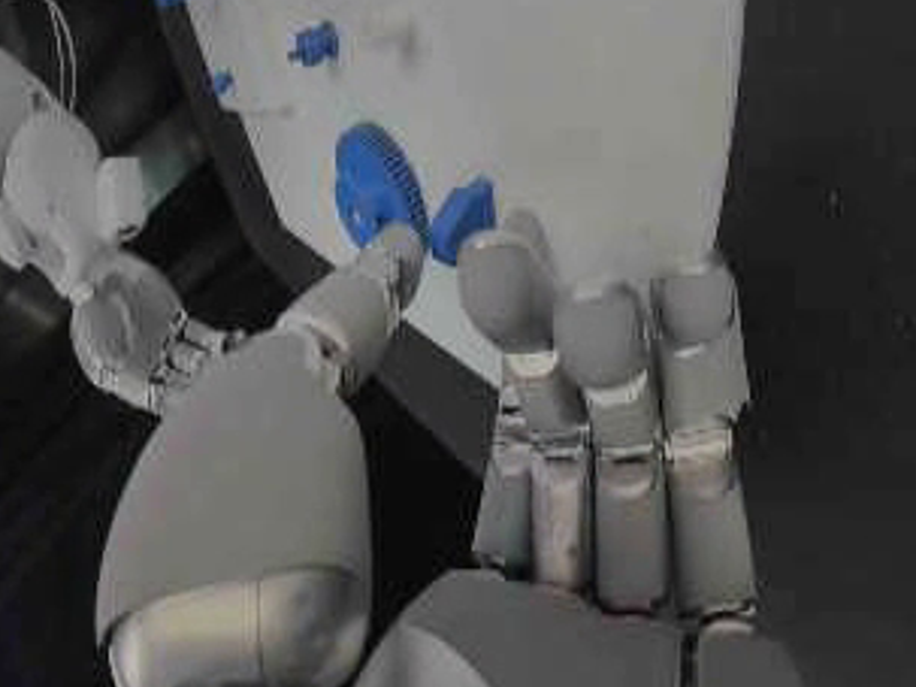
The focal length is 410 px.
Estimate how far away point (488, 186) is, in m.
0.139
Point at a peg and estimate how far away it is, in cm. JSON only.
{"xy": [461, 210], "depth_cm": 13.3}
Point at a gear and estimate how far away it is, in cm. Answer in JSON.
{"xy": [373, 180], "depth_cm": 16.9}
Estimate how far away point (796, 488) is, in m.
0.105
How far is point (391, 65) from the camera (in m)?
0.143
